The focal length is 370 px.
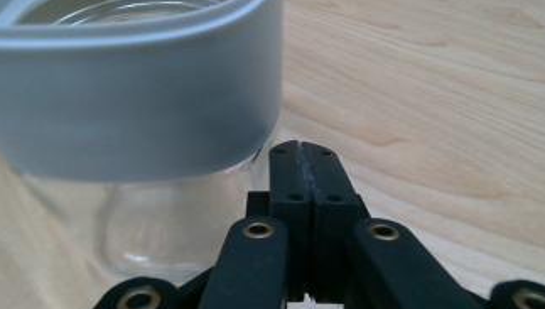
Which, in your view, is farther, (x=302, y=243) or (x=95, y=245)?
(x=95, y=245)

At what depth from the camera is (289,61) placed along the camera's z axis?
22.8 cm

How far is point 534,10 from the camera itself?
0.894ft

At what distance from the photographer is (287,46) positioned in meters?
0.238

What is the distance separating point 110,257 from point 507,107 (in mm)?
213

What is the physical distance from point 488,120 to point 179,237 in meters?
0.169

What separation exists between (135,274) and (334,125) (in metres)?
0.118

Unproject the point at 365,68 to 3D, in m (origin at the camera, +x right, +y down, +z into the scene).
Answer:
(0.056, -0.052, 0.224)

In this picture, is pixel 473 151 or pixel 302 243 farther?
pixel 473 151

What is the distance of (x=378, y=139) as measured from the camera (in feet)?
0.613

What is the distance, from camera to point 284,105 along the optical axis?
0.664ft

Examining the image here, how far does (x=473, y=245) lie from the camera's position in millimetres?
150

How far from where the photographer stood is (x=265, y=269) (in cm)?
6.2

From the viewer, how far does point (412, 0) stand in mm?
278

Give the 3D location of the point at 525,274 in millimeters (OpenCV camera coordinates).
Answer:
(99, 47, 143)

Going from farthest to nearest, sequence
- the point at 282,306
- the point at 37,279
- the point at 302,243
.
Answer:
the point at 37,279
the point at 302,243
the point at 282,306

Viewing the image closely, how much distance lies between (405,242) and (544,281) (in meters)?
0.112
